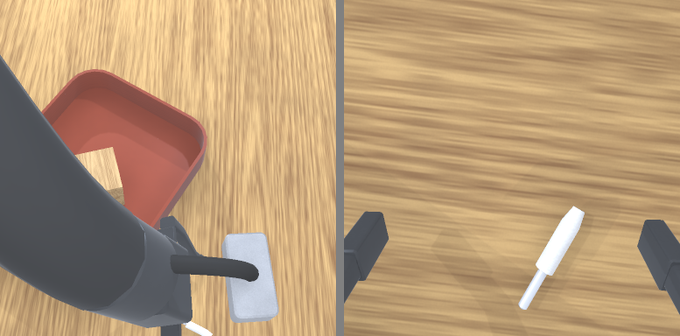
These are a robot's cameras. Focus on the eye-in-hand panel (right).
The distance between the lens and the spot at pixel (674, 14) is 12 centimetres.
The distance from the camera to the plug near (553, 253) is 11 centimetres.
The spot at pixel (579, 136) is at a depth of 12 centimetres.
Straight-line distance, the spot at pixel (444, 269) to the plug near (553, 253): 5 centimetres.
